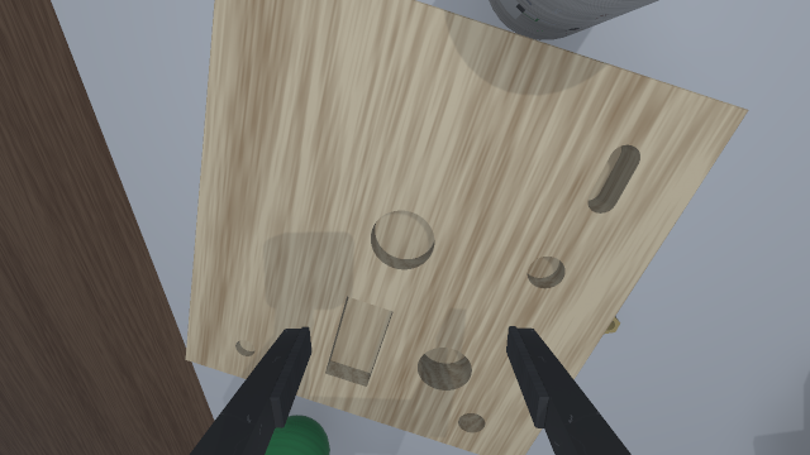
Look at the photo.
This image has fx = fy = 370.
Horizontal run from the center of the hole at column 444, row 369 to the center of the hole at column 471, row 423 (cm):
4.0
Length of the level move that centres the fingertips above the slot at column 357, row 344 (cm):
6.4
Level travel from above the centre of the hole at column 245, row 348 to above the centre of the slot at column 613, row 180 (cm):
20.4
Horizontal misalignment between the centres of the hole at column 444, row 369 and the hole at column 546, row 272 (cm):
7.6
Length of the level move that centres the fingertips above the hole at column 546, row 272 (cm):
5.7
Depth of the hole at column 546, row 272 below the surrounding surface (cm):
1.0
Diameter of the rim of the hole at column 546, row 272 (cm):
1.7
